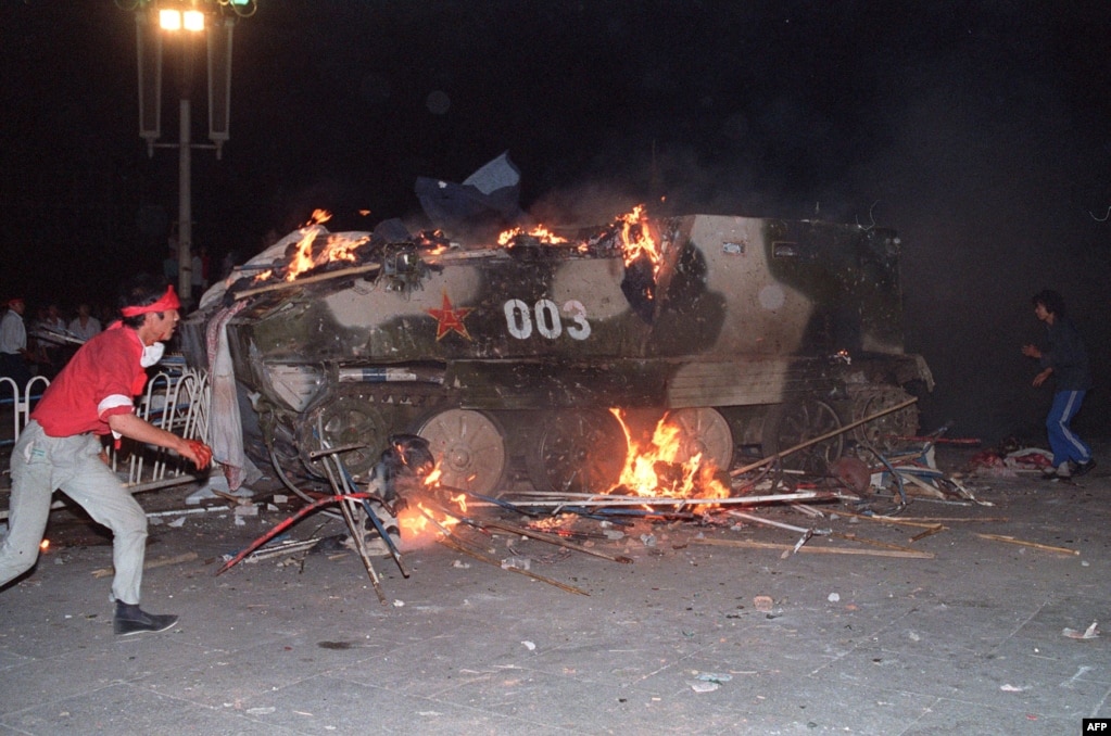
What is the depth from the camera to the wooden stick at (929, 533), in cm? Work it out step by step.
Edges: (909, 539), (944, 526)
Real size across the line of sight ≈ 26.7 cm
Apparent size = √((944 - 909)² + (539 - 526)²) = 37 px
Focal length ≈ 1100 px
Depth = focal length × real size / apparent size = 1100 × 26.7 / 37 = 793.8 cm
